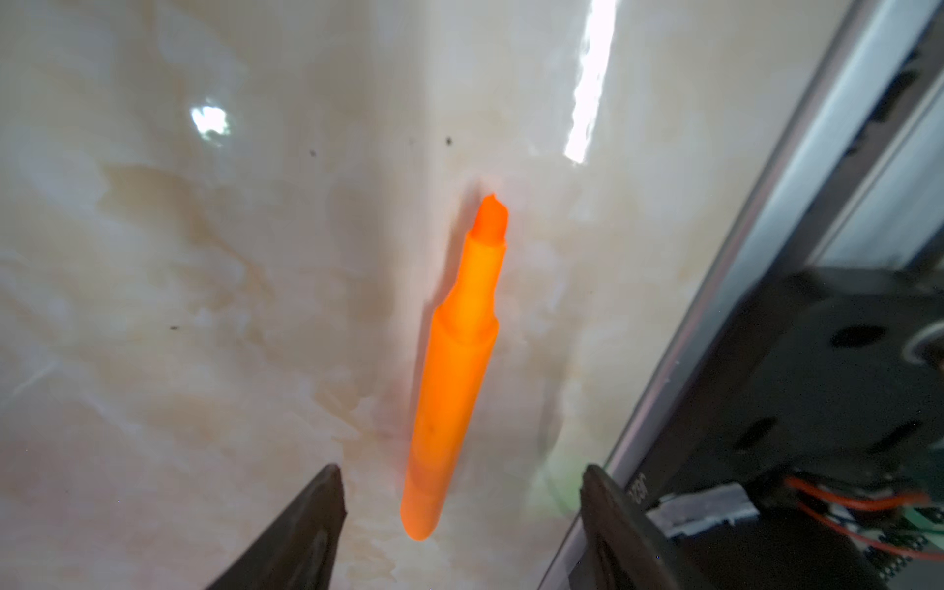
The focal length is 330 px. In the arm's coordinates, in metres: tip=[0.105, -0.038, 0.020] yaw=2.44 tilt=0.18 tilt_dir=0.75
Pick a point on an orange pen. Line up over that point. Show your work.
Orange pen: at (463, 326)
Spot straight below the gripper: (456, 468)
Offset right in the image ≈ 0.001 m
Offset up in the image ≈ 0.052 m
Image right, in the arm's axes = (cos(yaw), sin(yaw)) = (cos(2.44), sin(2.44)) = (-0.764, 0.645)
Image up, in the arm's axes = (-sin(yaw), cos(yaw)) = (-0.645, -0.764)
Move = offset right * image right + offset up * image up = 0.001 * (-0.764, 0.645) + 0.052 * (-0.645, -0.764) = (-0.034, -0.039) m
Goal = tip + move = (0.105, -0.038) + (-0.034, -0.039) = (0.071, -0.077) m
Length of the move = sqrt((-0.034)^2 + (-0.039)^2) = 0.052 m
Lined up to begin with (within 0.02 m)? 0.052 >= 0.02, so no
